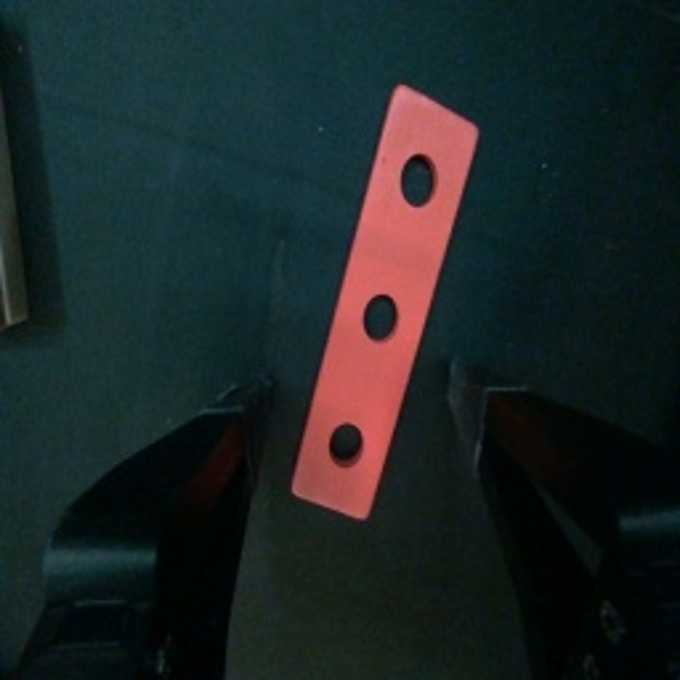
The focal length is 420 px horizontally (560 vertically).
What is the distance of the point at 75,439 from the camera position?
0.463 ft

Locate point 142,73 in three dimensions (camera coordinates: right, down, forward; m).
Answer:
(-0.061, -0.061, 0.126)

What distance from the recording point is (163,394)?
0.141m

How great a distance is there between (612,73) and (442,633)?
0.521ft

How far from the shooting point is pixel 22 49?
124 millimetres

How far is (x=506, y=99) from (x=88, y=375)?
153mm

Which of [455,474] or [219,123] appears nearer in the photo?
[219,123]

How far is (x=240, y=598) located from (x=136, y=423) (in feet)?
0.199

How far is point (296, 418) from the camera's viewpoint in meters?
0.144

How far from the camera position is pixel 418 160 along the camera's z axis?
134mm

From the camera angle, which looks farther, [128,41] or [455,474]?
[455,474]

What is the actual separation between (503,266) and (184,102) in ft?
0.361

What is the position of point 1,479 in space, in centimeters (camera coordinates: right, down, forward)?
(-11.7, 3.6, 14.2)

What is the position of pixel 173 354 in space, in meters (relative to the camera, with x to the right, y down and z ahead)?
(-0.056, 0.004, 0.139)

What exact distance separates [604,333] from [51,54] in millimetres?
191

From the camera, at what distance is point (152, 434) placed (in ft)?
0.467

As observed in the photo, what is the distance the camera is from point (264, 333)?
0.139 meters

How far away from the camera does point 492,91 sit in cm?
13.2

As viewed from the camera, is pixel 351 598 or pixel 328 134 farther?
pixel 351 598

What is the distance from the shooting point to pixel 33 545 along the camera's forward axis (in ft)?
0.478

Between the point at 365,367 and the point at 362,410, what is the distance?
0.45 inches
